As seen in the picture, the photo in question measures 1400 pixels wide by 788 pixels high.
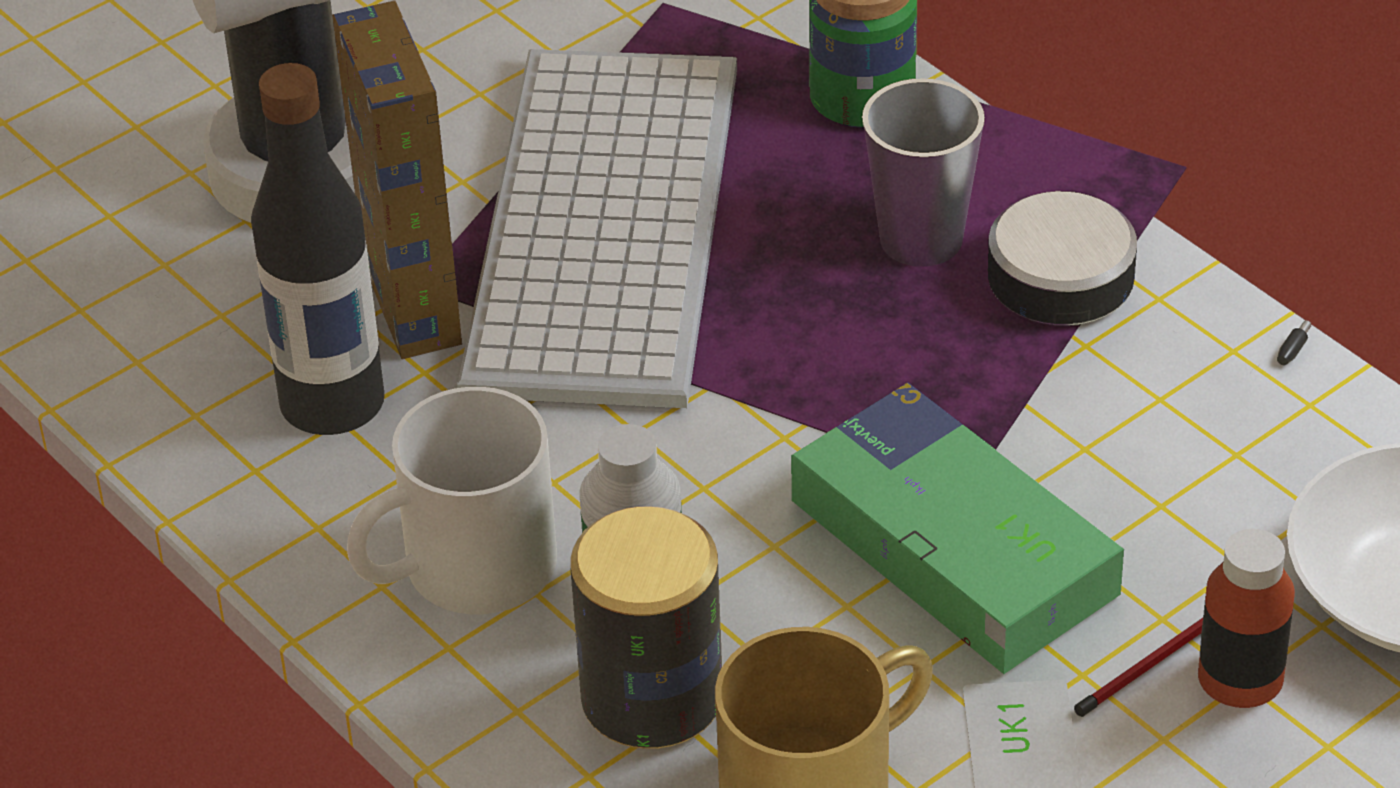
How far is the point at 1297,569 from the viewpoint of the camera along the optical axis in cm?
189.3

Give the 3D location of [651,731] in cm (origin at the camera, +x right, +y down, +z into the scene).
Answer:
(-2.5, 17.2, 185.2)

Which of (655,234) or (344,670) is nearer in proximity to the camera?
(344,670)

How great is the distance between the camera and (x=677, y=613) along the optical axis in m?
1.796

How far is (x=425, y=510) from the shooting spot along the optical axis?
189.2 centimetres

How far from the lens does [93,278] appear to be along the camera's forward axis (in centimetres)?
214.0

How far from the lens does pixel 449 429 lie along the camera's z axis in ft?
6.389

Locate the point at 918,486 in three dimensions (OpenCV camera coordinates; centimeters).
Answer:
(11.7, 4.9, 194.3)

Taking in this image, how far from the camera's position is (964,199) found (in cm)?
209.6

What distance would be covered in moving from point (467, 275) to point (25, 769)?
1053 millimetres

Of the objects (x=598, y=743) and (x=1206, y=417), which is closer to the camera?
(x=598, y=743)

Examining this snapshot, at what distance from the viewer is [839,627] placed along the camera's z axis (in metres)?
1.923

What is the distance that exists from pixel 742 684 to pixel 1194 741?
23.6 centimetres

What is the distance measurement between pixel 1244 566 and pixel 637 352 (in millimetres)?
404

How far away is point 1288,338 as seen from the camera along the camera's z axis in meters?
2.058

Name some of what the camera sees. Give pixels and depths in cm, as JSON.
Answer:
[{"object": "plug", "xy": [1293, 343], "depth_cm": 205.5}, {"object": "bottle", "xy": [313, 267], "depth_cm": 195.2}]

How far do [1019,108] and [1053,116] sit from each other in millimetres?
35

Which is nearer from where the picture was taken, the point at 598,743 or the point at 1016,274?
the point at 598,743
